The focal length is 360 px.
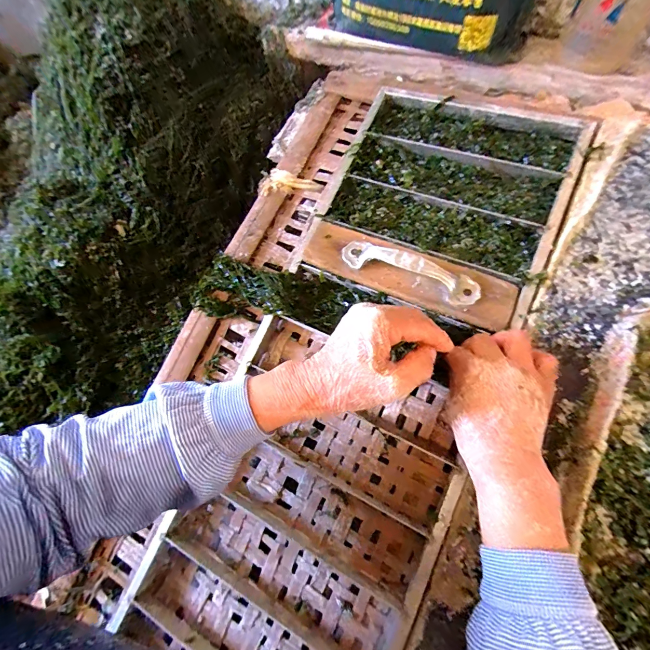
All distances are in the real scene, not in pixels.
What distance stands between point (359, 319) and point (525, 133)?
13.41 inches

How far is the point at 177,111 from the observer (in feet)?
2.005

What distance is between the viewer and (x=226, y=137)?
633 mm

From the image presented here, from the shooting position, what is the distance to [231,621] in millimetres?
341

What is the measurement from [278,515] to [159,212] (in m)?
0.526

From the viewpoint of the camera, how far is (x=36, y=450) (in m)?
0.228

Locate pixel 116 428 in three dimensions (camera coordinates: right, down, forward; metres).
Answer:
(-0.143, 0.071, 0.244)

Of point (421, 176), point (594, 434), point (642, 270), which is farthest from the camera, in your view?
point (421, 176)

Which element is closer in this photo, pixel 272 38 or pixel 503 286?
pixel 503 286

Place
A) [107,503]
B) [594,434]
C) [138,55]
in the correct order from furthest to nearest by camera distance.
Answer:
[138,55], [594,434], [107,503]

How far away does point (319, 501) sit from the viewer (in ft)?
1.154

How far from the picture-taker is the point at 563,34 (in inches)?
20.07

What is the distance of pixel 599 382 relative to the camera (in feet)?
1.024

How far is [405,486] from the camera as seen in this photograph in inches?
13.39

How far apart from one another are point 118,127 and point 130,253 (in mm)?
199

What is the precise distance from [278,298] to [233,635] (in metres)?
0.329

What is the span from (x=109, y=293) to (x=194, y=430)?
1.520 feet

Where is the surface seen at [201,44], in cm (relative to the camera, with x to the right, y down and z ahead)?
(-22.8, -51.7, 65.6)

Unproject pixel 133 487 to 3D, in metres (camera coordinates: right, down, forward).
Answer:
(-0.130, 0.111, 0.241)

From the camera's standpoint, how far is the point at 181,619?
0.347 metres

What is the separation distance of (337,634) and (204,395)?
25.6 cm

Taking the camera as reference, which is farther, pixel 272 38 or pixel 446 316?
pixel 272 38

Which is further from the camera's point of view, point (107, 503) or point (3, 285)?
point (3, 285)
